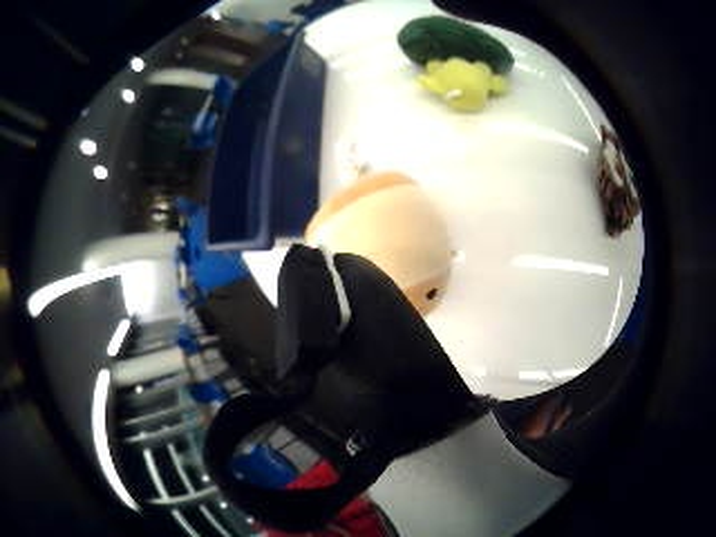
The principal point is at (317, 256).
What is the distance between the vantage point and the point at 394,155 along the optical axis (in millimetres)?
173

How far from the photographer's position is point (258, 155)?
344 millimetres

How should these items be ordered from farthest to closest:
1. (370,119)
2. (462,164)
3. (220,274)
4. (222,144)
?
(220,274) > (222,144) > (370,119) > (462,164)

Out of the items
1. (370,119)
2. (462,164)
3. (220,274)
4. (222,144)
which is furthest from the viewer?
(220,274)

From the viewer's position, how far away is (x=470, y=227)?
13.4 cm

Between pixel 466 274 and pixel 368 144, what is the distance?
0.619 feet

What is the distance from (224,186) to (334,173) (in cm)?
24.6

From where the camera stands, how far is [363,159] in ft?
0.65

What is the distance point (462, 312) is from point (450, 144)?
0.18 m

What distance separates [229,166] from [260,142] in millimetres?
90

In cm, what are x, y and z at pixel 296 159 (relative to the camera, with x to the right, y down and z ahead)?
(-2.7, -12.3, 20.0)

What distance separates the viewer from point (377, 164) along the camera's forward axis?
0.19 m

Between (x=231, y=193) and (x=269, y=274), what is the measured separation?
7.63 inches

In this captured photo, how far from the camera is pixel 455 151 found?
131 mm

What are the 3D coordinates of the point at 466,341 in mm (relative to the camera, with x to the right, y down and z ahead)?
(160, 91, 138)

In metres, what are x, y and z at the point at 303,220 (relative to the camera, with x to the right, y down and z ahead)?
(-0.019, -0.047, 0.216)

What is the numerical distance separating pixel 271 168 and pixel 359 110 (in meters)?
0.15

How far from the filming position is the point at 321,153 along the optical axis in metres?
0.23

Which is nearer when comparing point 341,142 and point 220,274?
point 341,142

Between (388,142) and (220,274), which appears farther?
(220,274)

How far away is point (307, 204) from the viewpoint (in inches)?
8.73

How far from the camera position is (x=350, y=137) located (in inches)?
8.02

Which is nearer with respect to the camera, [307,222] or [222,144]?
[307,222]
